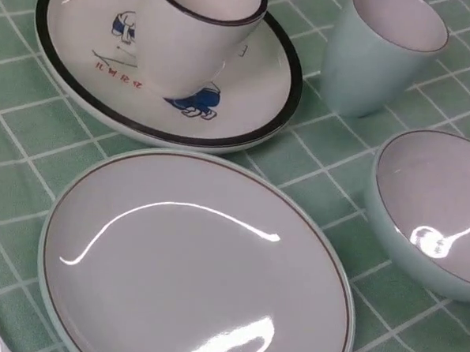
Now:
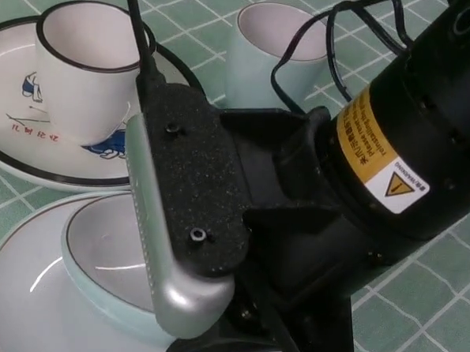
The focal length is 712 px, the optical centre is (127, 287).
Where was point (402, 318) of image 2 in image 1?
[466, 337]
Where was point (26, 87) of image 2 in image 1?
[116, 25]
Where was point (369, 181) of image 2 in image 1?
moved
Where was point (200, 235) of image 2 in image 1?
moved
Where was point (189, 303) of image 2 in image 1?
moved
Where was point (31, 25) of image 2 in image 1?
out of view
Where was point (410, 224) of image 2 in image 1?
moved
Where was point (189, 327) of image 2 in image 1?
moved
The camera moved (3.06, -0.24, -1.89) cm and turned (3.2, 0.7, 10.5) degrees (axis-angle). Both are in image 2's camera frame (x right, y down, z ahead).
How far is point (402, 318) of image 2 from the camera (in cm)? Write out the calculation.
In image 1: (466, 337)
Lens distortion: small
Without the rotation = (466, 337) rotated by (-3.2, -0.7, -10.5) degrees = (463, 315)
Disparity in x = 463 - 402 = 61 px
Pixels from centre = 463 - 127 = 336 px
Depth = (focal length · move right - pixels from centre · move ahead) / disparity = (712 · 3.06 - 336 · (-1.89)) / 61 = (2178.72 - (-635.04)) / 61 = 2813.76 / 61 = 46.1 cm
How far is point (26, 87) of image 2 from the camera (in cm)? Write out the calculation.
In image 1: (116, 25)
Lens distortion: small
Without the rotation = (116, 25) rotated by (-3.2, -0.7, -10.5) degrees = (64, 76)
Disparity in x = 64 - 26 = 38 px
Pixels from centre = 64 - 127 = -63 px
Depth = (focal length · move right - pixels from centre · move ahead) / disparity = (712 · 3.06 - (-63) · (-1.89)) / 38 = (2178.72 - 119.07) / 38 = 2059.65 / 38 = 54.2 cm
